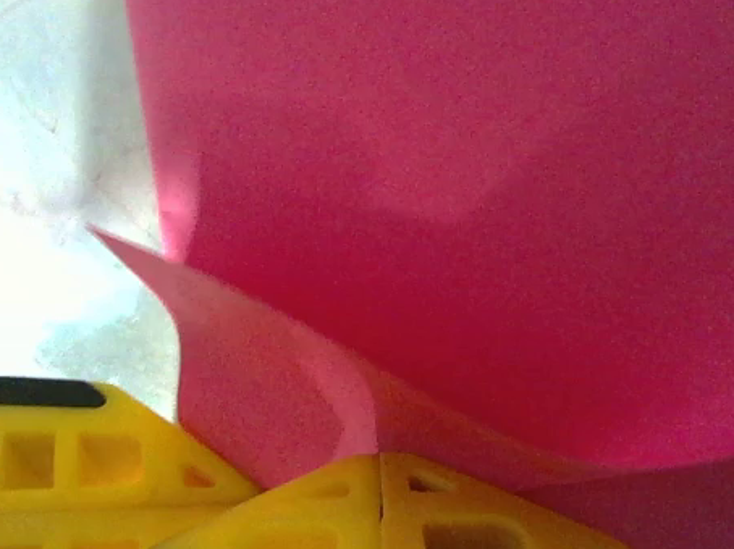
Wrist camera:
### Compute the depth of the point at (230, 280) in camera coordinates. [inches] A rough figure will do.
approximately 4 in

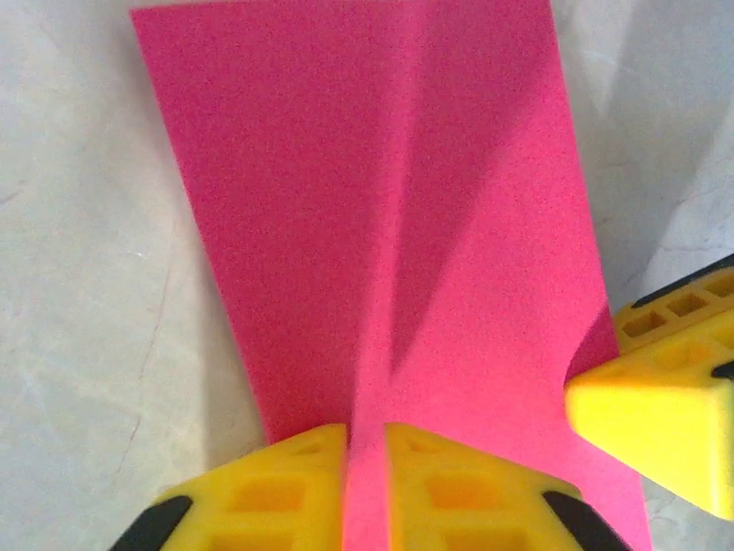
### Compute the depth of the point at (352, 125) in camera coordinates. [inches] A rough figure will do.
approximately 3 in

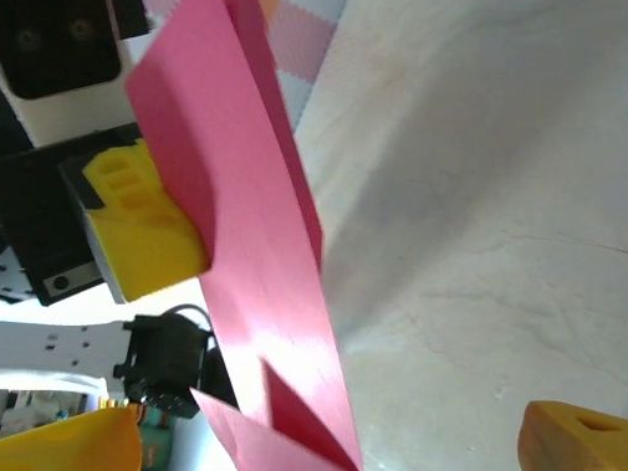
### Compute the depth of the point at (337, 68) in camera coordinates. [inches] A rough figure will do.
approximately 24 in

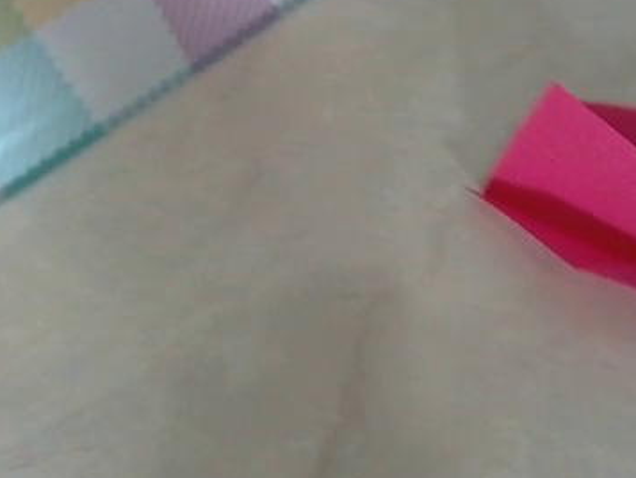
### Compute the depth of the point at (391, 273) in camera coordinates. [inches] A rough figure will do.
approximately 14 in

